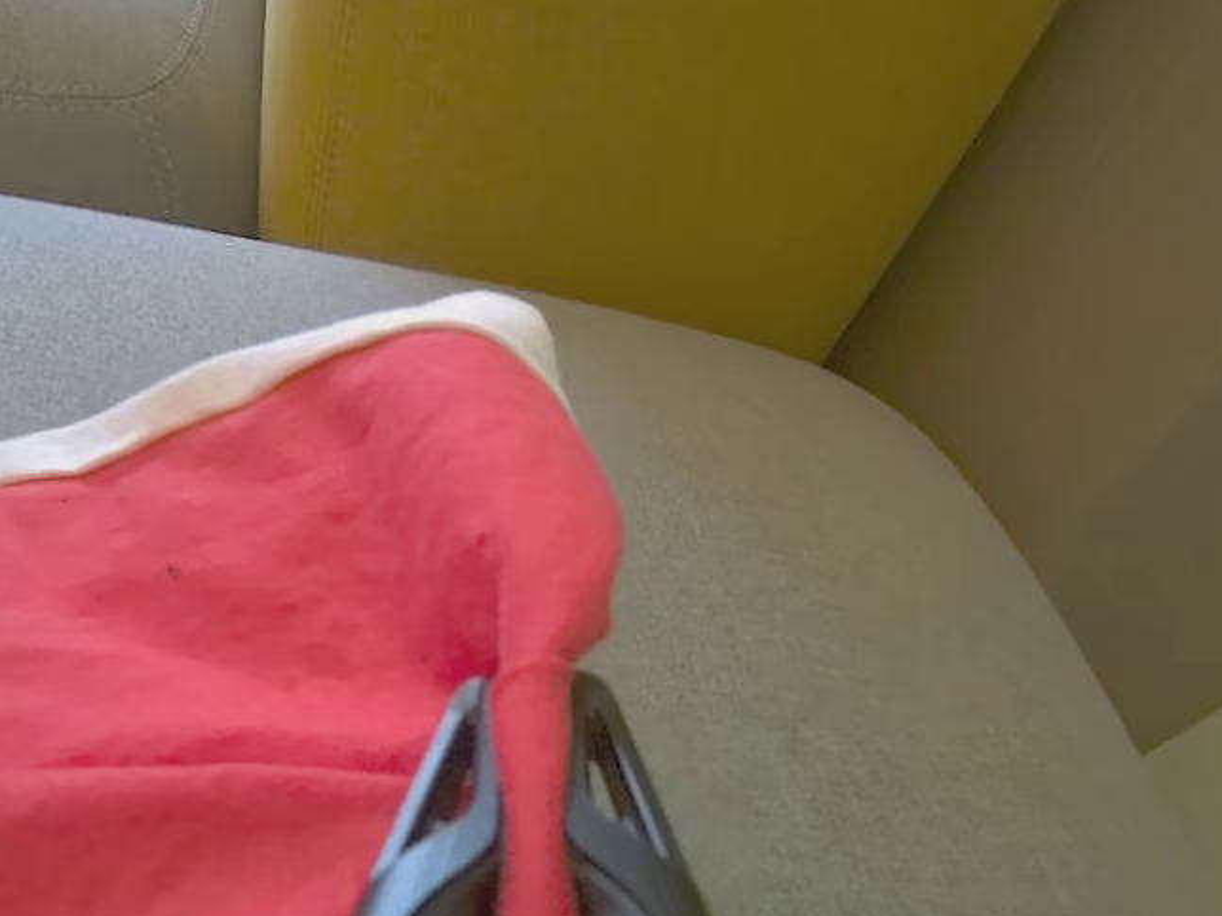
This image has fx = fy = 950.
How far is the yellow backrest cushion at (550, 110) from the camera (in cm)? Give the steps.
Actual span ≈ 31.2 cm
Endpoints: (265, 110), (989, 110)
Span in pixels = 989 − 265 = 724 px
Distance from the camera = focal length × actual span / span in pixels = 950 × 31.2 / 724 = 40.9 cm
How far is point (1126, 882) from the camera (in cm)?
26.9
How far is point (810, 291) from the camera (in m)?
0.454
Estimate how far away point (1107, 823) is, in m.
0.283
